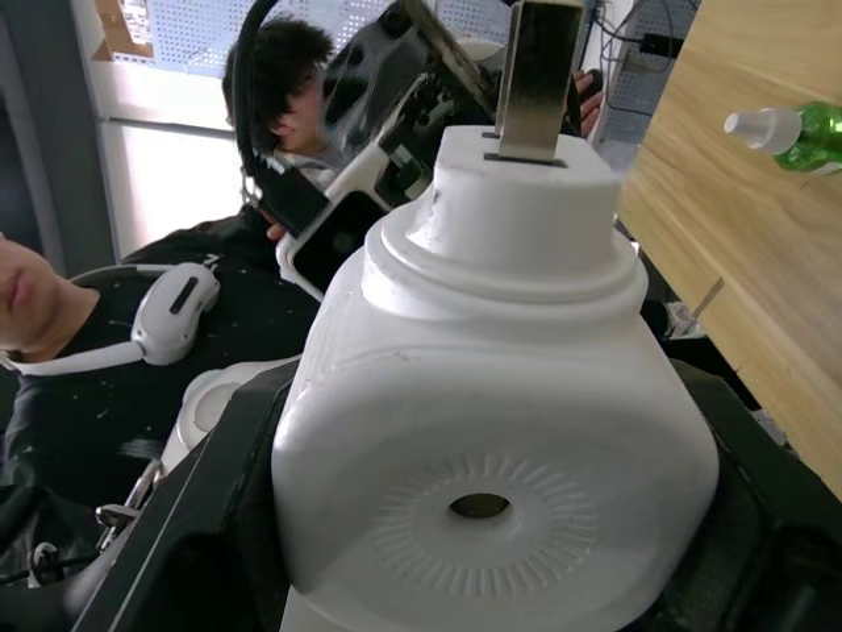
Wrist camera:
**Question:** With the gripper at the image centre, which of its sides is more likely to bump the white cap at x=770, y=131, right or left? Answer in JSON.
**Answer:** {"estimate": "right"}

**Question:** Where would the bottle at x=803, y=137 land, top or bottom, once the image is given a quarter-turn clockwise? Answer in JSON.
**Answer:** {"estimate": "bottom"}

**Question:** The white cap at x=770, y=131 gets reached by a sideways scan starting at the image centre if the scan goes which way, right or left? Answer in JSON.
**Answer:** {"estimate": "right"}

